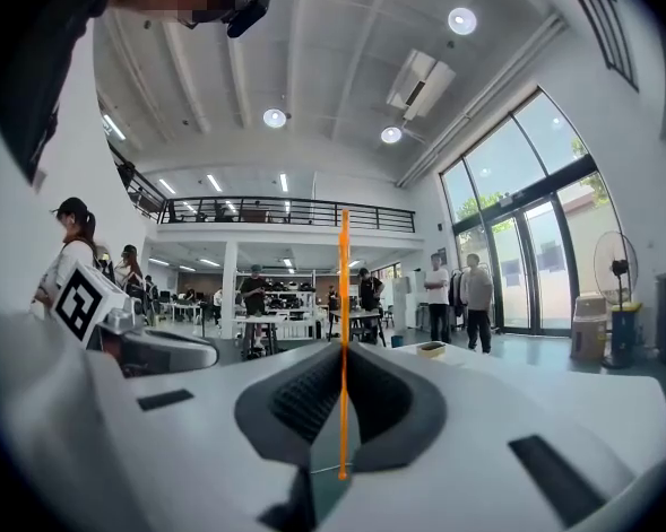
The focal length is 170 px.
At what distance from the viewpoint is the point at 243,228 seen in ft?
13.400

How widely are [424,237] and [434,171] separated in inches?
84.73

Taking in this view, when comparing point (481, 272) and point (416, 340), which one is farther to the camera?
point (416, 340)

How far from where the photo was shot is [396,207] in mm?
5468

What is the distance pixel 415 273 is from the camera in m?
4.922

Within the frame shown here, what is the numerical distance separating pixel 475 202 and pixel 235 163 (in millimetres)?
7204

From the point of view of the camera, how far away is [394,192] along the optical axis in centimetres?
558.8

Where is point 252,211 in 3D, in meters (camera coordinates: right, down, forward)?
(-2.292, -1.519, 4.485)

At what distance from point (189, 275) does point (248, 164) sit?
6.073 metres

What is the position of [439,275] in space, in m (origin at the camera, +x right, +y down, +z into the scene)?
(1.923, 0.180, 2.779)

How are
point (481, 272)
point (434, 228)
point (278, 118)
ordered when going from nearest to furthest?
point (481, 272) → point (278, 118) → point (434, 228)

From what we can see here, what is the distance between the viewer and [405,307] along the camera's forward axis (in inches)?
210.46

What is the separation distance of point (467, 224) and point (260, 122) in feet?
23.166

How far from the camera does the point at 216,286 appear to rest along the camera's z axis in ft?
23.620

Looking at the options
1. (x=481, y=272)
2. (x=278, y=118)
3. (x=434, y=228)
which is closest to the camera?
(x=481, y=272)

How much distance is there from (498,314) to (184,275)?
11.645 metres

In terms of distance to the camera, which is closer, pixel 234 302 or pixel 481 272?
pixel 481 272

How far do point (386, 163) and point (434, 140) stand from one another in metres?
2.095

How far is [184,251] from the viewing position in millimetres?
5485

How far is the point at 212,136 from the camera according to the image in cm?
441.2

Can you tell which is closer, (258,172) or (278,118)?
(278,118)

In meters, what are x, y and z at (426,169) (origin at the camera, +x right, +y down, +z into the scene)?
(3.052, -3.136, 4.637)

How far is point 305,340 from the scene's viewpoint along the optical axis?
4.213 meters
